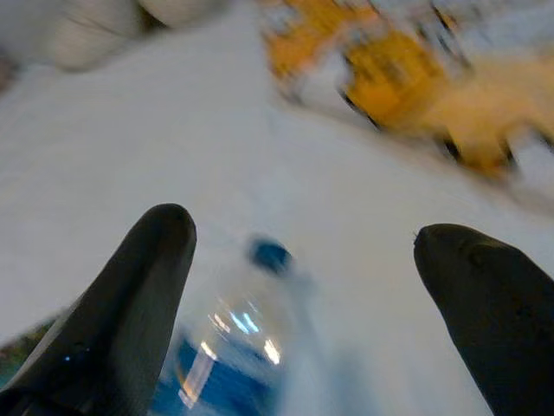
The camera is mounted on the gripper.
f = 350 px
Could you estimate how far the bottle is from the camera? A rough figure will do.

7 inches.

